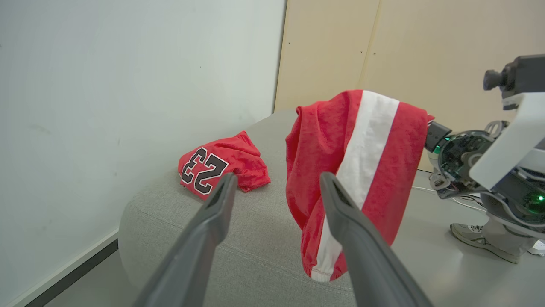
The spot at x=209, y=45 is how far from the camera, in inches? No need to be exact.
33 in

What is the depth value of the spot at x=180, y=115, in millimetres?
796 mm

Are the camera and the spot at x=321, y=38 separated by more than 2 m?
no

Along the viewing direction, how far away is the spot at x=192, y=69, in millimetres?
791 mm

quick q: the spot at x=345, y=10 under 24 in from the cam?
no

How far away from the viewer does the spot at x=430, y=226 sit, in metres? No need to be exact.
0.94 m

